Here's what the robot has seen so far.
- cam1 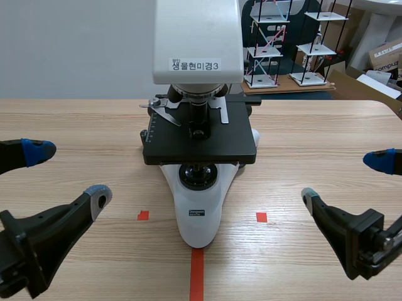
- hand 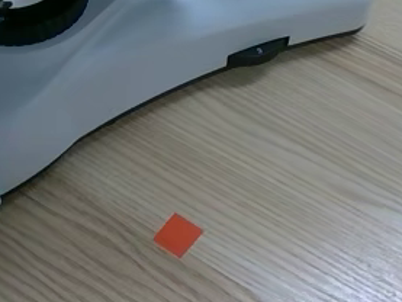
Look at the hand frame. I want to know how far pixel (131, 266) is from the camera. 11.5 inches
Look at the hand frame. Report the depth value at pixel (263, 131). 13.3 inches
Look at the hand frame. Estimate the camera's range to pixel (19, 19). 10.5 inches
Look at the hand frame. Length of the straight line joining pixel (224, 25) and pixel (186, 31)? 0.9 inches
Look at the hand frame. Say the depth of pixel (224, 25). 12.7 inches
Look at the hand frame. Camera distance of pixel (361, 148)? 13.0 inches
